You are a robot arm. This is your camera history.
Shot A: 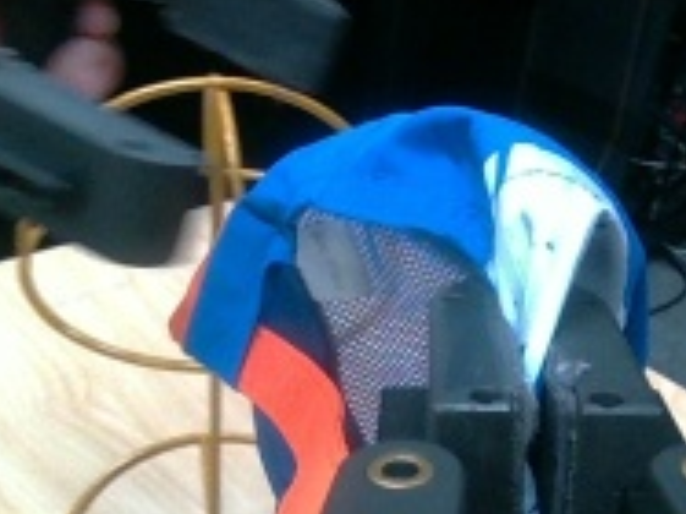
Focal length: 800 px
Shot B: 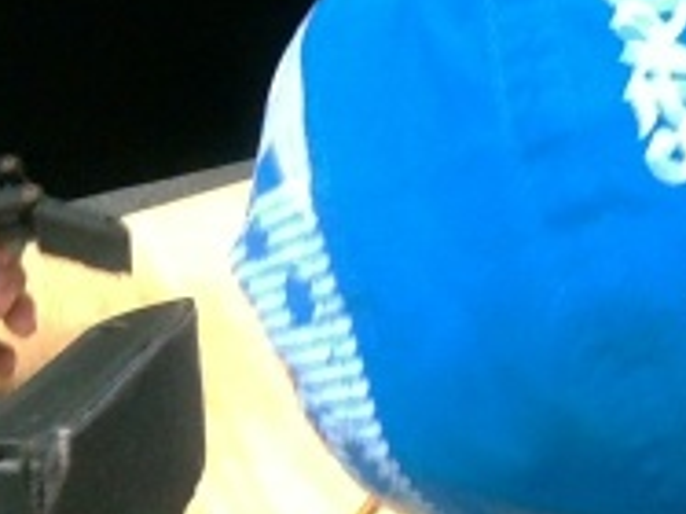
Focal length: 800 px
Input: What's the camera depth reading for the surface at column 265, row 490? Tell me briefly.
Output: Somewhere near 0.4 m.
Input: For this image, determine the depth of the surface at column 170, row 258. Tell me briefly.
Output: About 0.5 m.
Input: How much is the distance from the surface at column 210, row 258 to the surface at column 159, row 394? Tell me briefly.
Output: About 0.4 m apart.
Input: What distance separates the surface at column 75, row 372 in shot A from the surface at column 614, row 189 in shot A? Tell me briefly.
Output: Around 1.4 m.
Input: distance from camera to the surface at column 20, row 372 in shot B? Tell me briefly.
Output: Approximately 0.4 m.
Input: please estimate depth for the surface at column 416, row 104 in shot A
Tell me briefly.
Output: Close to 1.7 m.
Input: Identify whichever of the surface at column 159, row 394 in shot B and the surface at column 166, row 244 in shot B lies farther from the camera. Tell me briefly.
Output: That's the surface at column 166, row 244 in shot B.
